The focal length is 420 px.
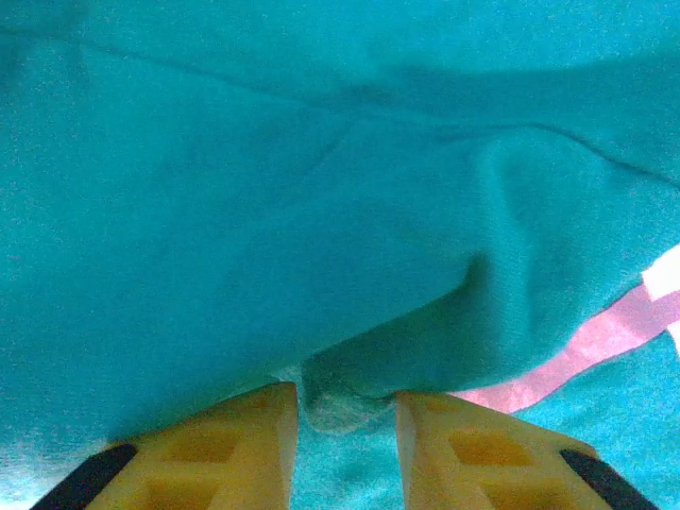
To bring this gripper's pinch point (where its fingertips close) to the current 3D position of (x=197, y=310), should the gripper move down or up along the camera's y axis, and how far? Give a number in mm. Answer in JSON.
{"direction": "up", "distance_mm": 24}

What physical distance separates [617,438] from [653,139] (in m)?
0.070

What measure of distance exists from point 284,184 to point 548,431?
64 mm

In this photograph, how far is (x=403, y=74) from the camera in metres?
0.078

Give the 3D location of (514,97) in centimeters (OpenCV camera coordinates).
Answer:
(3.4, -3.1, 8.0)

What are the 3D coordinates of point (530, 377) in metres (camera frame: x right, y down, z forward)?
(0.045, 0.029, 0.096)

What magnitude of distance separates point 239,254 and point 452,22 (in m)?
0.060

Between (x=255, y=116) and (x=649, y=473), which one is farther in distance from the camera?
(x=649, y=473)

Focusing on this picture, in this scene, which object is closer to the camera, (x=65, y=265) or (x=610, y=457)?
(x=65, y=265)

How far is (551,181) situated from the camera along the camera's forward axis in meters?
0.083

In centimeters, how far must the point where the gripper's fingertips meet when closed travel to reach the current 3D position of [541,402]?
4.7

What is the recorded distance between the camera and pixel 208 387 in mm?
78

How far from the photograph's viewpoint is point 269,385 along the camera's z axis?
0.087m

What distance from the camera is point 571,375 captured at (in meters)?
0.097

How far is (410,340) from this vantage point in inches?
3.40

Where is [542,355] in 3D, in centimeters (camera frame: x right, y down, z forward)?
(4.4, 2.2, 8.8)

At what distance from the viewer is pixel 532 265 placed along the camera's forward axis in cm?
8.4

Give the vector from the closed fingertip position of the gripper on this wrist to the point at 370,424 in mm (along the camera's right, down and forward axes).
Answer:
(6, 5, 3)

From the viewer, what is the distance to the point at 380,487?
10.2 centimetres

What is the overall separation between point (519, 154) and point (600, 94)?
21 mm

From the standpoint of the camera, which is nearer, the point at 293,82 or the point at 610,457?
the point at 293,82

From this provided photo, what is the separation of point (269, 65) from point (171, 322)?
0.052 meters

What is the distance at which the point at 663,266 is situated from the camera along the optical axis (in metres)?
0.092

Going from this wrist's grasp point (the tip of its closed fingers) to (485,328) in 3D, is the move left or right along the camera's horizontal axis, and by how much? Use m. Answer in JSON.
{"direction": "right", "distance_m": 0.028}

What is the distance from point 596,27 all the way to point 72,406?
0.406ft
